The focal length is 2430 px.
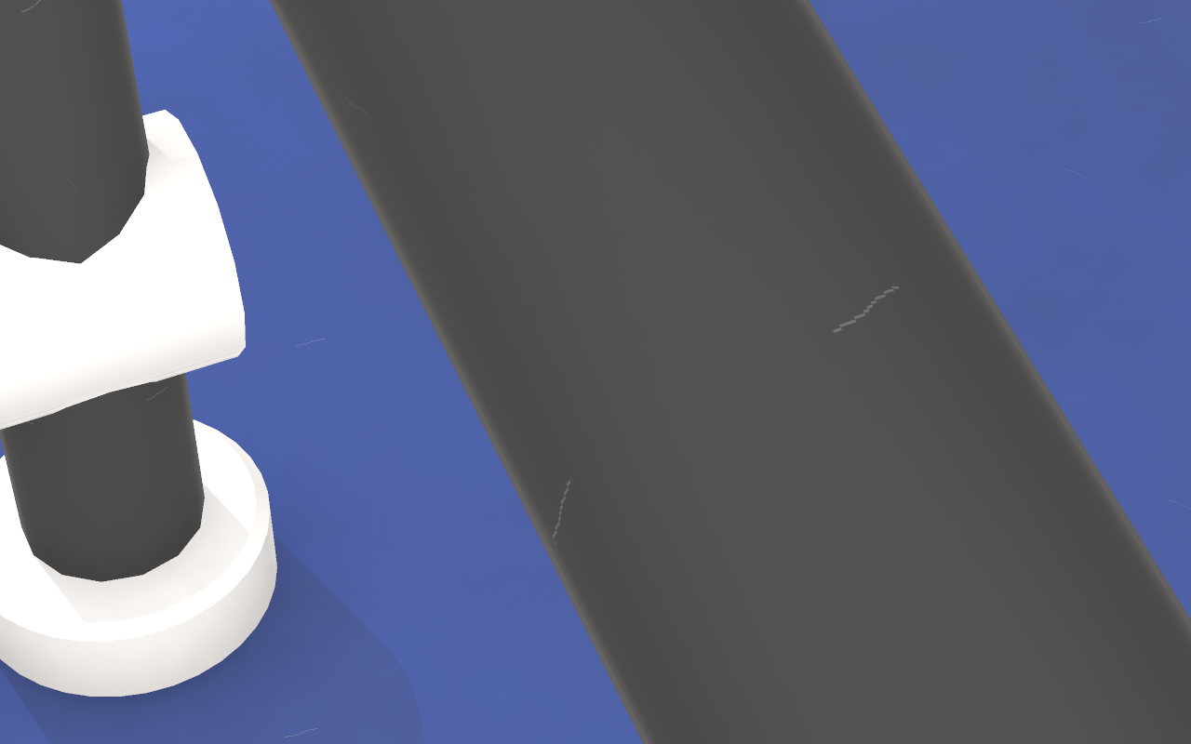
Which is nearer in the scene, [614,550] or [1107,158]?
[614,550]

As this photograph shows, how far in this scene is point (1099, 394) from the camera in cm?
84.8

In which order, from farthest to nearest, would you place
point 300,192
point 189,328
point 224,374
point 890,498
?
point 300,192 → point 224,374 → point 189,328 → point 890,498

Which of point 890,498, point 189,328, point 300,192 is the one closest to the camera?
point 890,498

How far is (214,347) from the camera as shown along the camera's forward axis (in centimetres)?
68.1

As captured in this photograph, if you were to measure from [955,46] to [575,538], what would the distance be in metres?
0.763

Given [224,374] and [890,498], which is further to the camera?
[224,374]

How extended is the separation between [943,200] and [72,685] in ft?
1.236

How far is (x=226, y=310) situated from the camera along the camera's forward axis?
0.672m

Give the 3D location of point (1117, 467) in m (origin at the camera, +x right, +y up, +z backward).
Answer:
(0.177, -0.032, -0.823)

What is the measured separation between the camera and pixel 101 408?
0.687m

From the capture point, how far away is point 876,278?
247 mm

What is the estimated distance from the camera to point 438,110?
0.866ft

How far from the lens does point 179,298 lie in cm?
66.4

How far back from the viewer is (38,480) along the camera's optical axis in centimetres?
71.0

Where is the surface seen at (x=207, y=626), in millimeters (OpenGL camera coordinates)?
(-118, -77, -740)

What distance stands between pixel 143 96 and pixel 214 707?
0.305 meters

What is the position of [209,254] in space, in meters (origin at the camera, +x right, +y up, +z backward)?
(-0.105, 0.032, -0.663)

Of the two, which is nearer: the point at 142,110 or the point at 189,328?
the point at 189,328

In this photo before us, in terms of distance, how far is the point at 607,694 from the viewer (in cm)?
75.3

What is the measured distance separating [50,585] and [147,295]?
0.403ft

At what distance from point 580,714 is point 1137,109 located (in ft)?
1.213

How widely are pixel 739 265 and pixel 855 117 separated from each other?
1.10 inches
